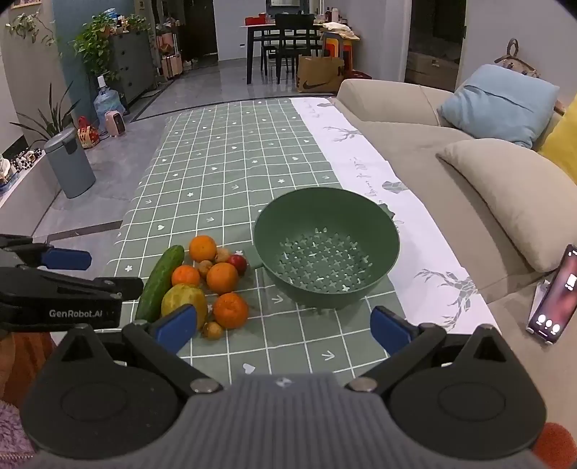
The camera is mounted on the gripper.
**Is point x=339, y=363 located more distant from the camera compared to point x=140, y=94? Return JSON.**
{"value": false}

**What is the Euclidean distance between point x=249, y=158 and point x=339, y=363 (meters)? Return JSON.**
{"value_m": 0.510}

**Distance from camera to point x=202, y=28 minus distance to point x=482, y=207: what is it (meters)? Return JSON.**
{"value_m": 3.388}

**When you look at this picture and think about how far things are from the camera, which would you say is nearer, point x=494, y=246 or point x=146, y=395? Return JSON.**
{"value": "point x=146, y=395"}

